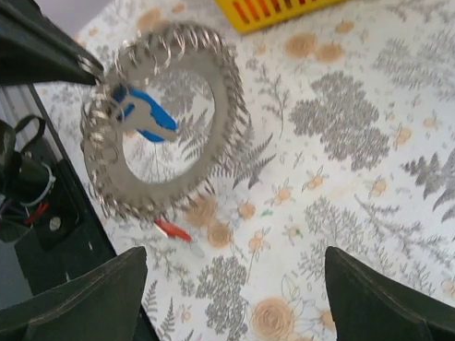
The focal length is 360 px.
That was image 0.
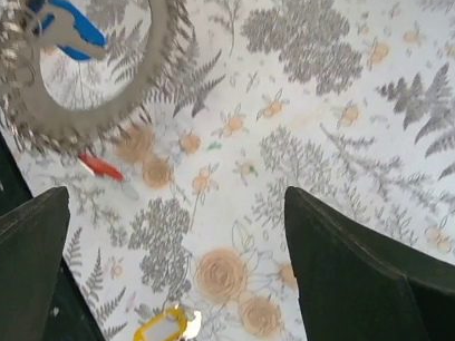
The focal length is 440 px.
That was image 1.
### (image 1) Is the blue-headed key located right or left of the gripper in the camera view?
Left

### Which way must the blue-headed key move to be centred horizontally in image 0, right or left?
Right

